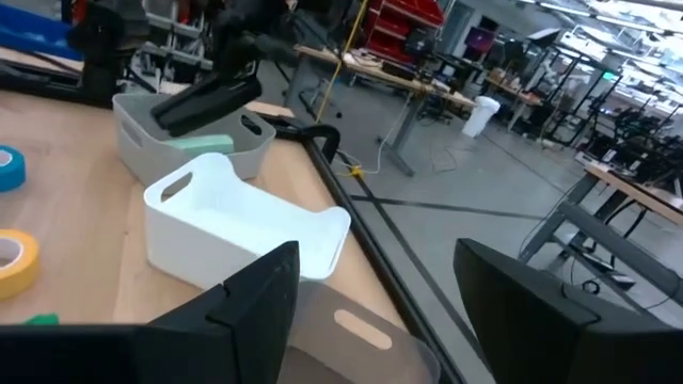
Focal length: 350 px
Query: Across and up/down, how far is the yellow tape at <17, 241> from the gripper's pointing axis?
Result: Left by 0.293 meters; down by 0.087 meters
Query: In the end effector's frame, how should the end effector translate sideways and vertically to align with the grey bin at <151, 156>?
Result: Left by 0.247 meters; down by 0.049 meters
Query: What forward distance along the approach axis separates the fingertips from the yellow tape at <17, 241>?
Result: 0.167 meters
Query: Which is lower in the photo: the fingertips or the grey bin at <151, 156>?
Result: The fingertips
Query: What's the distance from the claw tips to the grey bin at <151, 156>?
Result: 0.403 meters
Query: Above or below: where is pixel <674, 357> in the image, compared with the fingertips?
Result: Below
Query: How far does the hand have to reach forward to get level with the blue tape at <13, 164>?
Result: 0.256 meters
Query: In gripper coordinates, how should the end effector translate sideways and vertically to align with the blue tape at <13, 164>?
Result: Left by 0.362 meters; down by 0.043 meters
